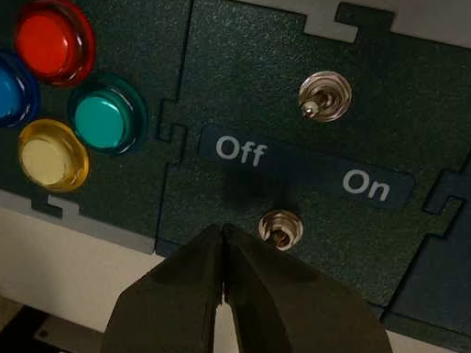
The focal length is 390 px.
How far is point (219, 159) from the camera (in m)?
0.15
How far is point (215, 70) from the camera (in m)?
0.14
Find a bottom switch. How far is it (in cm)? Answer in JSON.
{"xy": [279, 229], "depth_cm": 14.9}
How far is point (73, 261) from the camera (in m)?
0.31
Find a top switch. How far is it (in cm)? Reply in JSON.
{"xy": [322, 99], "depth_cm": 12.7}
